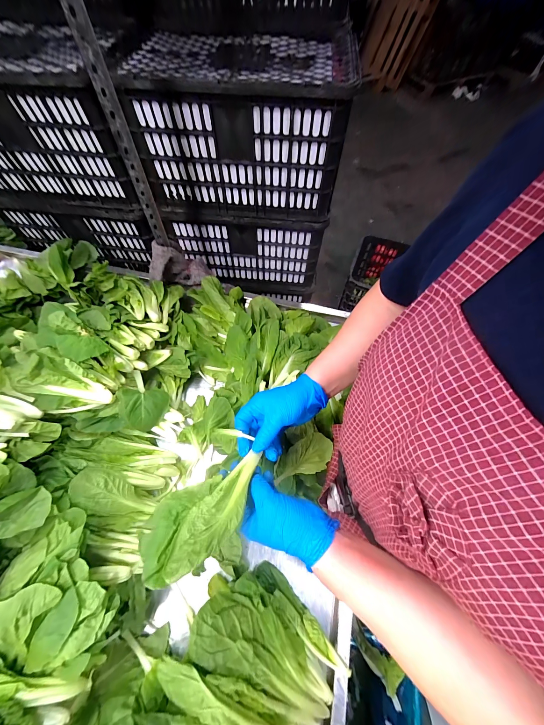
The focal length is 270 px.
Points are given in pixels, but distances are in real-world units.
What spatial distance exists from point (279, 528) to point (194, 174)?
2.448ft

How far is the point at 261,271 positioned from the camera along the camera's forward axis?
2.904 ft

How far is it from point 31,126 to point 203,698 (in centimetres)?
103.6

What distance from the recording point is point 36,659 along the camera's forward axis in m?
0.303

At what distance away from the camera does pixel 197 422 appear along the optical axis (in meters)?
0.554

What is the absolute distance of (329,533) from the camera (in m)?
0.298

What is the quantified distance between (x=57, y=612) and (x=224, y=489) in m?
0.239

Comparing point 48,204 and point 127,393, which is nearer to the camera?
point 127,393

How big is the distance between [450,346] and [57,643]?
1.686ft

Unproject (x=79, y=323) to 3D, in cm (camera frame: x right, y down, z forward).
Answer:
(-35.1, -7.0, 48.5)

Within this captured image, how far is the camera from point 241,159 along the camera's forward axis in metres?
0.594

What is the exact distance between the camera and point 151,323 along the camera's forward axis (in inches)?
21.55

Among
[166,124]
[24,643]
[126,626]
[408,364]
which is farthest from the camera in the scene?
[166,124]

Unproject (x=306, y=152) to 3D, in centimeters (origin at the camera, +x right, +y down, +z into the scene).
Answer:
(7.3, -44.8, 56.5)

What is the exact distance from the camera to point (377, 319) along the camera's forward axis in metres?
0.393

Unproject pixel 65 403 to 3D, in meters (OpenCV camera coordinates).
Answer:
(-0.367, 0.074, 0.472)

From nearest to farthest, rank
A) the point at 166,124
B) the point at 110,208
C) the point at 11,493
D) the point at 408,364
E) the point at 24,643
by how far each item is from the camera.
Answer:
the point at 408,364
the point at 24,643
the point at 11,493
the point at 166,124
the point at 110,208

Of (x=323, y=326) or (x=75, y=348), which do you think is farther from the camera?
(x=323, y=326)

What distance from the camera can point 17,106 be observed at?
0.540m

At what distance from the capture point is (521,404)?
0.505ft

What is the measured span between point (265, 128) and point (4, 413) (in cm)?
70.8

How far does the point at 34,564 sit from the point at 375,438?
446mm

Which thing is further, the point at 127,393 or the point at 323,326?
the point at 323,326
